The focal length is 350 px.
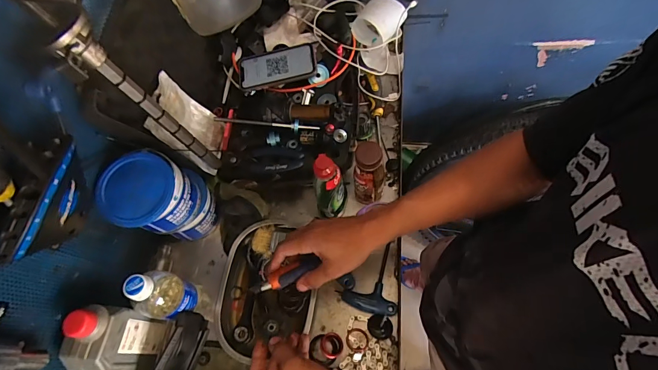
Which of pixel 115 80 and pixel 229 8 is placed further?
pixel 115 80

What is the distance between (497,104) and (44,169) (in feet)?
3.535

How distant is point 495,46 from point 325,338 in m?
0.794

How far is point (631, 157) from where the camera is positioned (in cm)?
22.5

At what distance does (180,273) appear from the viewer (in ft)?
1.982

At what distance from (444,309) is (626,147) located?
1.058ft

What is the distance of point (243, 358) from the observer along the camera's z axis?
0.514 meters

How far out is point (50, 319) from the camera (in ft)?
1.357

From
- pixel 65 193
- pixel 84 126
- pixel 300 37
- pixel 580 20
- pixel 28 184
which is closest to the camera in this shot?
pixel 28 184

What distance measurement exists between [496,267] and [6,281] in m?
0.522

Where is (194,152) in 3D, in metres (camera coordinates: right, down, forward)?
(-0.215, -0.052, 0.552)

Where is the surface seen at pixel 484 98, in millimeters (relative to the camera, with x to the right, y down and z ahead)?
(460, -255, 1020)

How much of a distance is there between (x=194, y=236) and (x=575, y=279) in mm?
533

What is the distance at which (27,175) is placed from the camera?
0.330 m

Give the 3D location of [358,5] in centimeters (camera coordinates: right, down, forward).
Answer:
(6.2, -38.3, 73.7)

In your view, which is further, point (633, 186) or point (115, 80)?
point (115, 80)

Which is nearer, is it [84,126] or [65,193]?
[65,193]

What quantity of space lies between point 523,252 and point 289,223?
0.366 meters

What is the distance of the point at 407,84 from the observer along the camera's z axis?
960mm

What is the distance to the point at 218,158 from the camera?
61.0cm

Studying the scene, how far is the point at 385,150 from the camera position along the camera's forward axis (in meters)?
0.659

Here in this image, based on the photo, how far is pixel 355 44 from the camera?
0.690m

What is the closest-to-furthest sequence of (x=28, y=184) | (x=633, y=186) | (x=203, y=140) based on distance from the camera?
(x=633, y=186) < (x=28, y=184) < (x=203, y=140)
